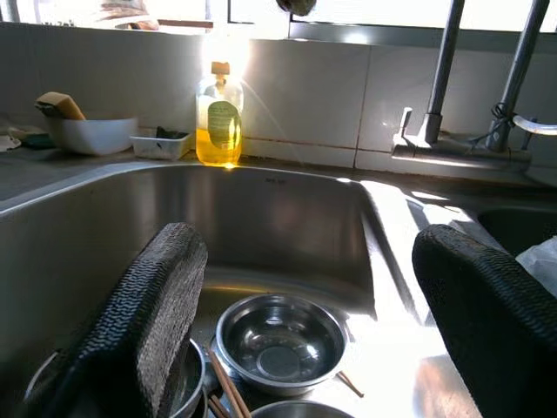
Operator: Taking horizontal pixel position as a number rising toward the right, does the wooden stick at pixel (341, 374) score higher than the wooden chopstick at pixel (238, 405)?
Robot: Yes
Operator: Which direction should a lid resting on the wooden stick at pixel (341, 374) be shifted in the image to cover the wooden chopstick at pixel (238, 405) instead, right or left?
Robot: Left
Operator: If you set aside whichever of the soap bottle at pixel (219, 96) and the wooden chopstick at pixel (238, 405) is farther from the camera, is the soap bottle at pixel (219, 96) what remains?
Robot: No
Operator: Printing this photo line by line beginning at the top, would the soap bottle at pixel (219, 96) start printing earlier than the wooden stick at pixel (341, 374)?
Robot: Yes
